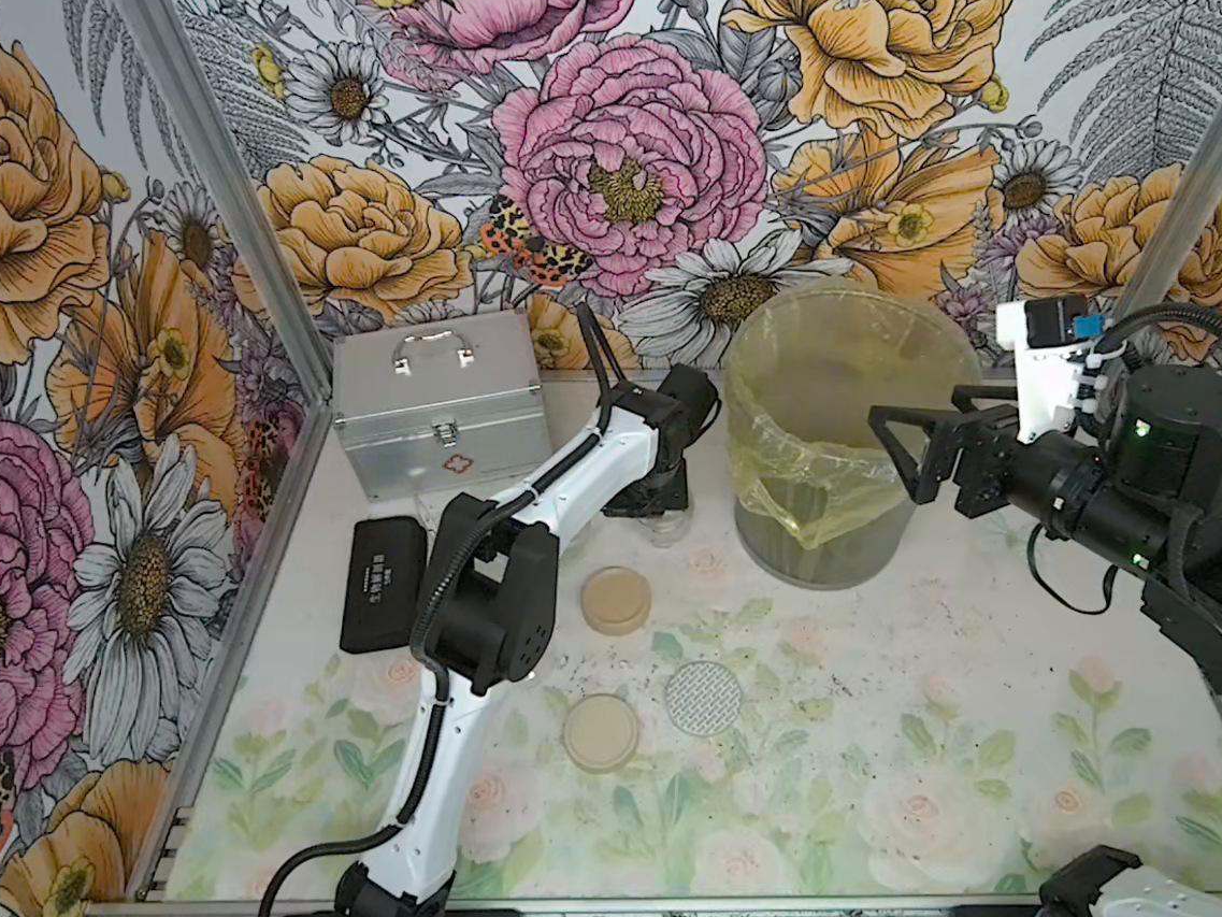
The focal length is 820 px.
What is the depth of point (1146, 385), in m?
0.45
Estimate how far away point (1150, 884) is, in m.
0.63
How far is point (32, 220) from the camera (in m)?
0.72
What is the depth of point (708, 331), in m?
1.21
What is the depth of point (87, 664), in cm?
77.9
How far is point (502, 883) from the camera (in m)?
0.80
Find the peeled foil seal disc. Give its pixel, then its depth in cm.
(703, 697), 90.4 cm
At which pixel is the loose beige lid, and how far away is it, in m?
(615, 601), 0.987 m
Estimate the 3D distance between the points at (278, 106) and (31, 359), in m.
0.41
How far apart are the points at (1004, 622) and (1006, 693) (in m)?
0.09
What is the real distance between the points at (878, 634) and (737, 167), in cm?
59.6
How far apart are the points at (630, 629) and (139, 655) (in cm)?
52.0
